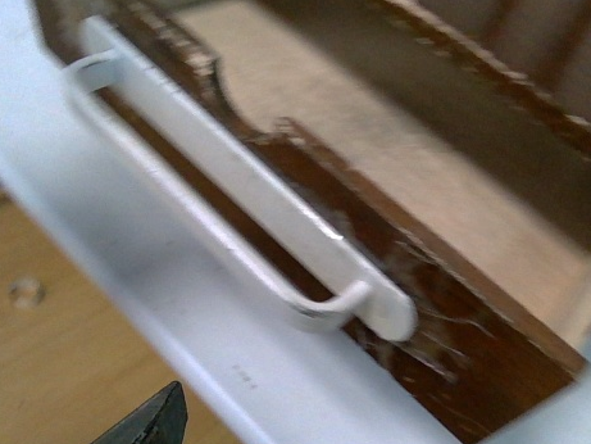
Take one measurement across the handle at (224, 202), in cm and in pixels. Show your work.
Actual span ~ 3.8 cm
Edge pixels: (198, 232), (262, 162)
Span in the image = sqrt((262 - 198)**2 + (232 - 162)**2) = 95 px
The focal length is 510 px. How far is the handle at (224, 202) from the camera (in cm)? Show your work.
Distance = focal length * actual span / span in the image = 510 * 3.8 / 95 = 20.4 cm
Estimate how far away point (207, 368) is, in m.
0.335
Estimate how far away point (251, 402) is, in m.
0.329
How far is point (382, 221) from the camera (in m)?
0.182
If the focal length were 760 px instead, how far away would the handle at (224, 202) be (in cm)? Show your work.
Distance = focal length * actual span / span in the image = 760 * 3.8 / 95 = 30.4 cm
